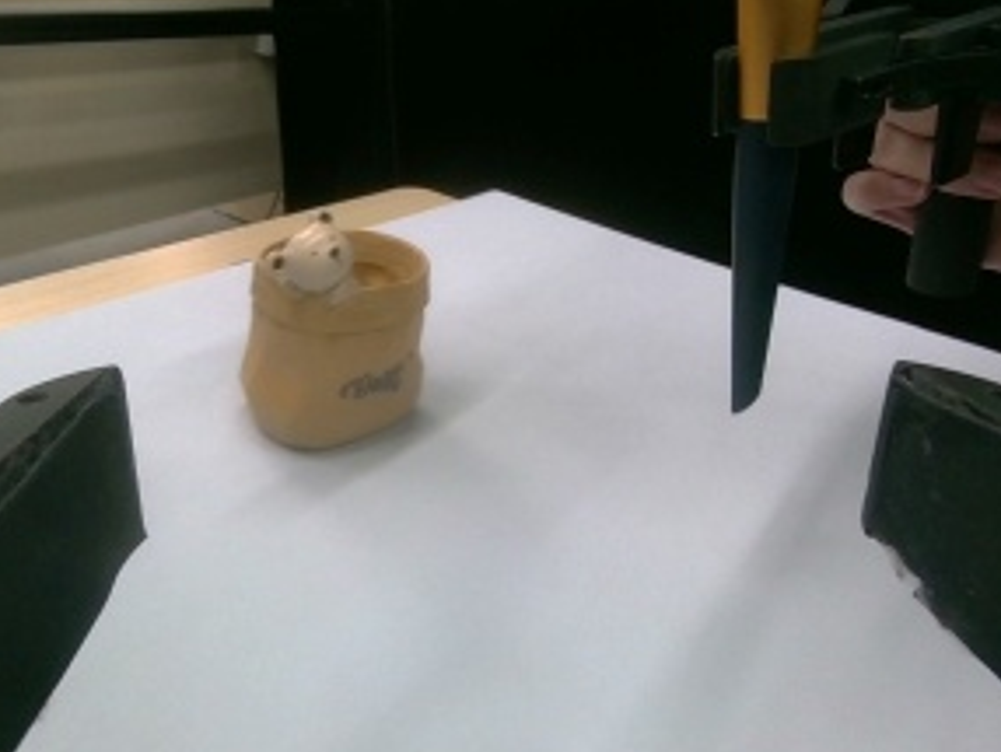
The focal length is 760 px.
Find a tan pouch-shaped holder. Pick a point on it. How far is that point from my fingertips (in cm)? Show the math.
Where the fingertips would meet: pixel (493, 386), depth: about 11.2 cm
Tan pouch-shaped holder: pixel (334, 355), depth: about 30.9 cm
Ahead = object depth - fingertip depth = 30.9 - 11.2 = 19.7 cm
Right of the fingertips: about -4.6 cm
Down from the fingertips: about -0.1 cm
Distance = sqrt(ahead^2 + right^2 + down^2) = sqrt(19.7^2 + (-4.6)^2 + (-0.1)^2) = 20.2 cm
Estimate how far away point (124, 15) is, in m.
1.101
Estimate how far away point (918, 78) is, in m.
0.201
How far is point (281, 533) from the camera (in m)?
0.287
